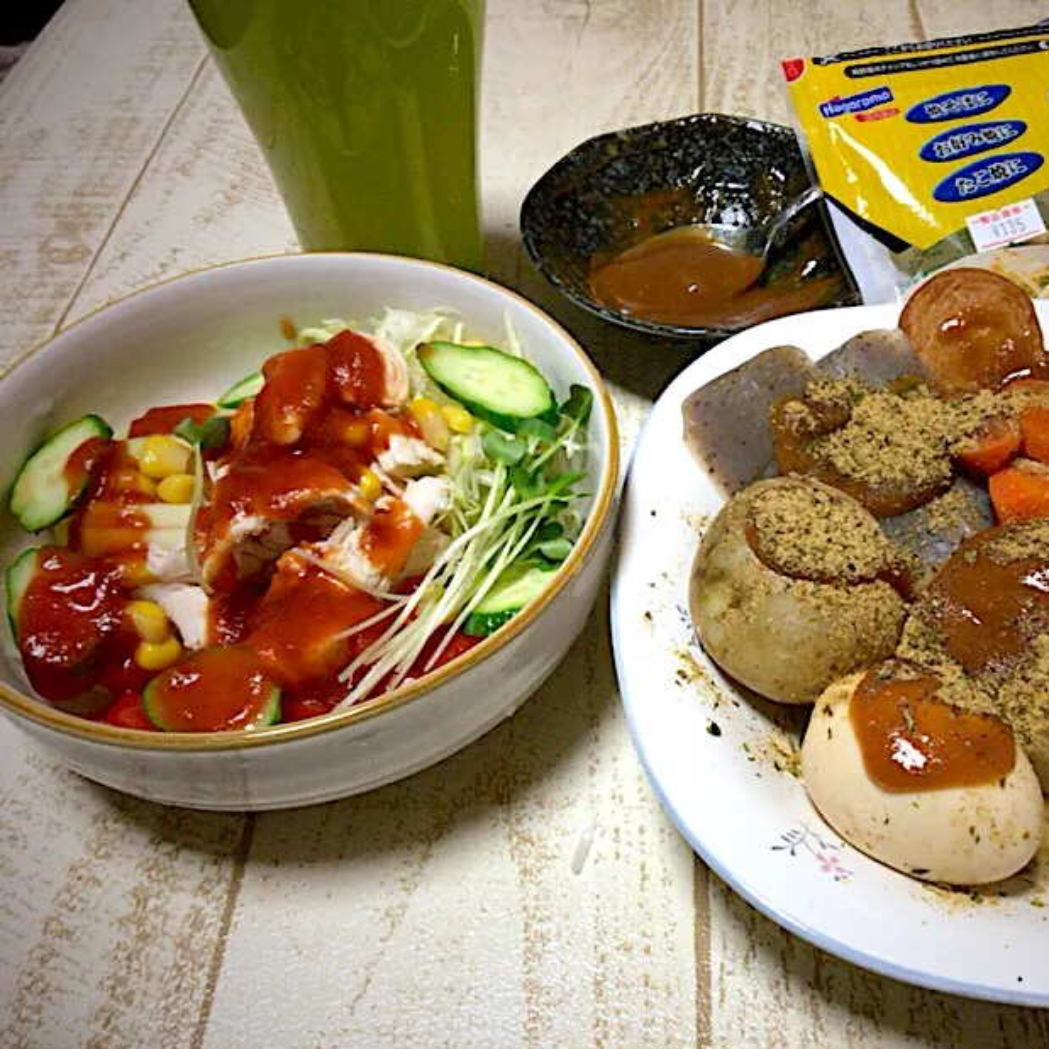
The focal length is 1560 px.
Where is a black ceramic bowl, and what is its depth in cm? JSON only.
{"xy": [678, 195], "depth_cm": 47.9}
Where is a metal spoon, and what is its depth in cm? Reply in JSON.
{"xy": [731, 233], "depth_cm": 47.0}
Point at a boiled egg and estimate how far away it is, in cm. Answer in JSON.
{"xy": [921, 805], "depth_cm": 32.4}
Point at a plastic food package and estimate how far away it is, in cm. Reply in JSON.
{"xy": [1037, 165], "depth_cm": 46.4}
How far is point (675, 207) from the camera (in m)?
0.478
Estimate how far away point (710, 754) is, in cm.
33.5
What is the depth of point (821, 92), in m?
0.463
